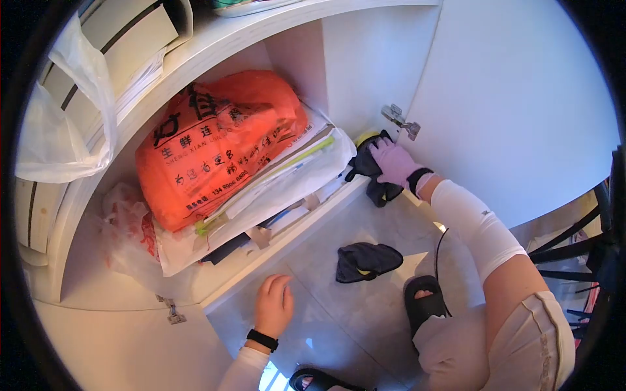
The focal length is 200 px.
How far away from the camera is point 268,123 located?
0.281m

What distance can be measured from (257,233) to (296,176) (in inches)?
5.50

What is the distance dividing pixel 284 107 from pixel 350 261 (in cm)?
41.4

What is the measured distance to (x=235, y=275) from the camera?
1.522 feet

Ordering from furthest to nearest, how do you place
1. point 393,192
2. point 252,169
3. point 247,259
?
point 393,192 → point 247,259 → point 252,169

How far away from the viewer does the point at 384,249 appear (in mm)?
529

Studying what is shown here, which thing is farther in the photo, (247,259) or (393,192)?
(393,192)

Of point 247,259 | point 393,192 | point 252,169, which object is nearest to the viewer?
point 252,169

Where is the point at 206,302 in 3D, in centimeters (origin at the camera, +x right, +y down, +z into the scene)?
(-31.9, 29.9, 43.9)

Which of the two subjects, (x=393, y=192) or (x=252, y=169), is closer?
(x=252, y=169)

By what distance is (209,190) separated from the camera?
275mm

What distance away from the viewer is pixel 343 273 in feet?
1.691

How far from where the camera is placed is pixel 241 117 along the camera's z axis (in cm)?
25.2

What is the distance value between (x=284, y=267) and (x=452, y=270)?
518 millimetres

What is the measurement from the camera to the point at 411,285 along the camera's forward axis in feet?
1.627

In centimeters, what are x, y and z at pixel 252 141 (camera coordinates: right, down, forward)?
(-9.9, -8.1, 27.6)

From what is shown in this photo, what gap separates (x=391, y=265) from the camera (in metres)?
0.526

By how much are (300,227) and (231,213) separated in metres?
0.185

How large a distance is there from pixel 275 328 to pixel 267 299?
0.065m

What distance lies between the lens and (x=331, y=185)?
491 millimetres

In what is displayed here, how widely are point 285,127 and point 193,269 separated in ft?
1.445

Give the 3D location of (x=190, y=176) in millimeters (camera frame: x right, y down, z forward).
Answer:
(-190, -29, 248)
